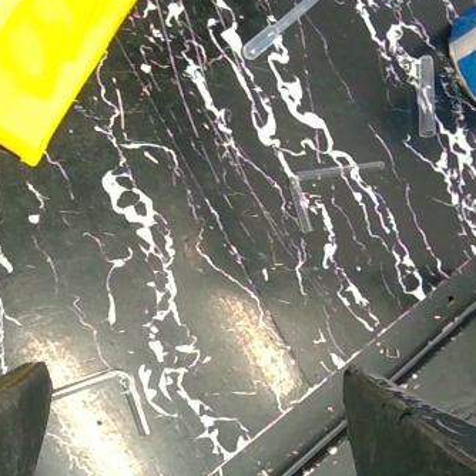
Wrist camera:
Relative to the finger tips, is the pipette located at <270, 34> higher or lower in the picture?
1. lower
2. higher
2.

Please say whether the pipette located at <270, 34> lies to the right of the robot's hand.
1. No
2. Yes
2.

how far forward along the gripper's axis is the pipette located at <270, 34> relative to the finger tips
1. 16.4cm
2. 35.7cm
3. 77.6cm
2.

